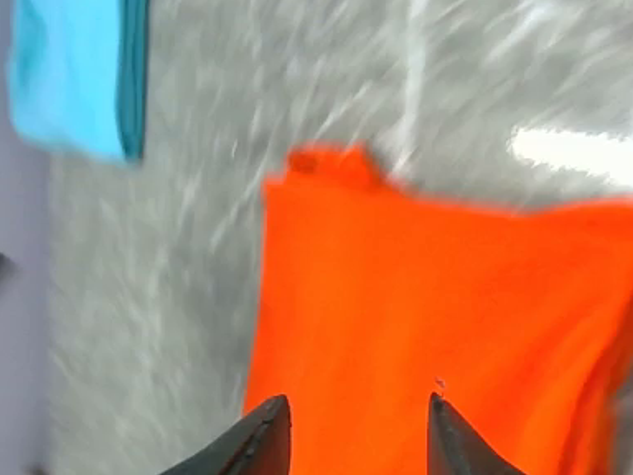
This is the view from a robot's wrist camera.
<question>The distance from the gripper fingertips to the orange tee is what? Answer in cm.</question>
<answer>12.7 cm</answer>
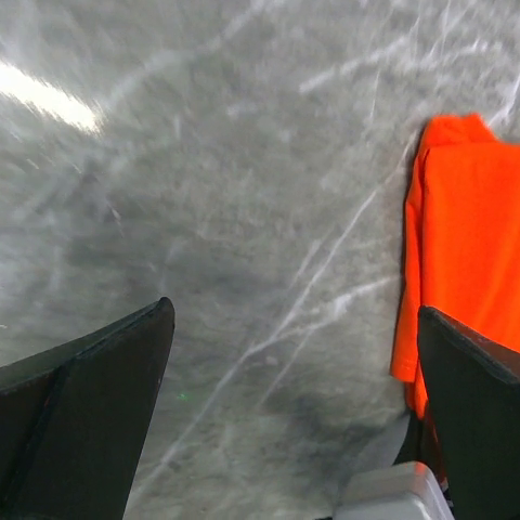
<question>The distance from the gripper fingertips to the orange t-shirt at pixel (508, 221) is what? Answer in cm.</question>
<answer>21.7 cm</answer>
